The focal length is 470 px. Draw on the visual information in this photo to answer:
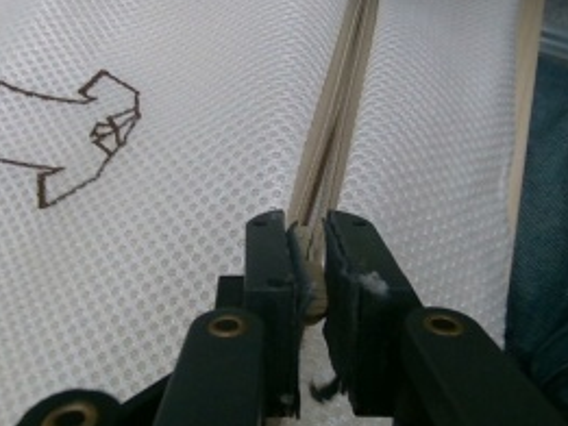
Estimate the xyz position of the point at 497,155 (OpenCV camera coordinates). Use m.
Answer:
(0.085, -0.023, 0.192)

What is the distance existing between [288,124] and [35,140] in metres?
0.096

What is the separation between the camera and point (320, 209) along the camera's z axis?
0.558 ft

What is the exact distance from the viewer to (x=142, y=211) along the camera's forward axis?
0.537 feet

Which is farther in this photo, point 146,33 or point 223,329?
point 146,33

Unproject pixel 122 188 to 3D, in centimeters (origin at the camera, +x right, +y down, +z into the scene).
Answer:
(-5.8, -0.9, 16.8)

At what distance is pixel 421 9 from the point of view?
21.7 centimetres

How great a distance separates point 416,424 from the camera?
68 mm

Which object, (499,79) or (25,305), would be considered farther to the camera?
(499,79)

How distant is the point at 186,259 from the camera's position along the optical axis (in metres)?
0.156

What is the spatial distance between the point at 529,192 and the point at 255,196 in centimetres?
17.9

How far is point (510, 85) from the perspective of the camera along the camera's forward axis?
8.28 inches

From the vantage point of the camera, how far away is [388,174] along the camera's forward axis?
17.7 centimetres

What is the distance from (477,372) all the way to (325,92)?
15.1 centimetres

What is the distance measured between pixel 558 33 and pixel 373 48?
1.330 m

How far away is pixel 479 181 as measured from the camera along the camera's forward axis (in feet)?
0.605

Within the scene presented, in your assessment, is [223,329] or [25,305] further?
[25,305]

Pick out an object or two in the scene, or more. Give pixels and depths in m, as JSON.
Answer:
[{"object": "dark outline drawing", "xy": [53, 135], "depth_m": 0.176}]
